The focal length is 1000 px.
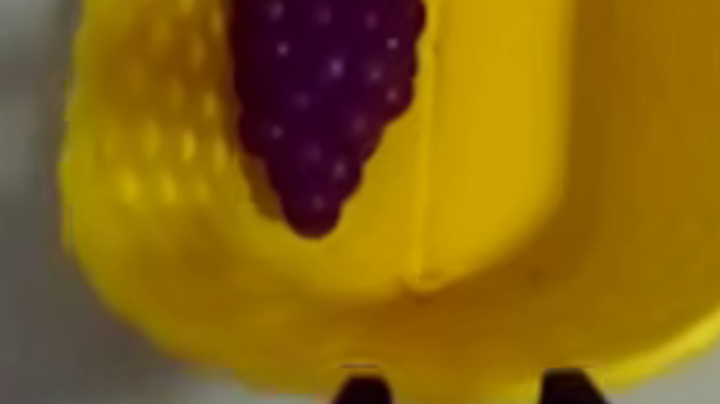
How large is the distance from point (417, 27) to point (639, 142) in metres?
0.085

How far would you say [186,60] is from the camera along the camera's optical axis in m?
0.324

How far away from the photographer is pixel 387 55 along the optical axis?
0.322m

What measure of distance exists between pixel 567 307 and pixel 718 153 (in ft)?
0.228

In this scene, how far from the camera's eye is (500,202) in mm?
356

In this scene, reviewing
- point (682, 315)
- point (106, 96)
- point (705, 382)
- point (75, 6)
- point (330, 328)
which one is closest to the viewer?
point (682, 315)

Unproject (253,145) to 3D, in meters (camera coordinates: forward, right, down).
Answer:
(0.323, -0.035, -0.018)

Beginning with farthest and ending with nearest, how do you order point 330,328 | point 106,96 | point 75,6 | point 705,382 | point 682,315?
point 75,6 → point 705,382 → point 330,328 → point 106,96 → point 682,315

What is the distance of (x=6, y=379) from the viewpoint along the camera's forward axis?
1.214 feet

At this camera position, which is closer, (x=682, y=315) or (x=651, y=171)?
(x=682, y=315)

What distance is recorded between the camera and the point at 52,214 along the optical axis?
374 millimetres

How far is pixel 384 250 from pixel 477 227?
3.4cm

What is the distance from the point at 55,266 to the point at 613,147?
0.213 meters

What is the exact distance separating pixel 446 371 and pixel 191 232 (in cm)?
10.8

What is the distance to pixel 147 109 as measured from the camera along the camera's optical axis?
0.302 meters

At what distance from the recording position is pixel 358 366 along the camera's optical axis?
253 millimetres

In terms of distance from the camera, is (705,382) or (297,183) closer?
(297,183)

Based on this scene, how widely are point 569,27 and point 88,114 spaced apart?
0.183 m

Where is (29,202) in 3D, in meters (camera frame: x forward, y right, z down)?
(0.375, -0.129, 0.000)

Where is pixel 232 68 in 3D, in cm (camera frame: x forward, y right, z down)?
(34.2, -4.4, -4.6)

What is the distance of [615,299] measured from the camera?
293 millimetres

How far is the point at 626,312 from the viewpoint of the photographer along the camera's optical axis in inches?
11.02
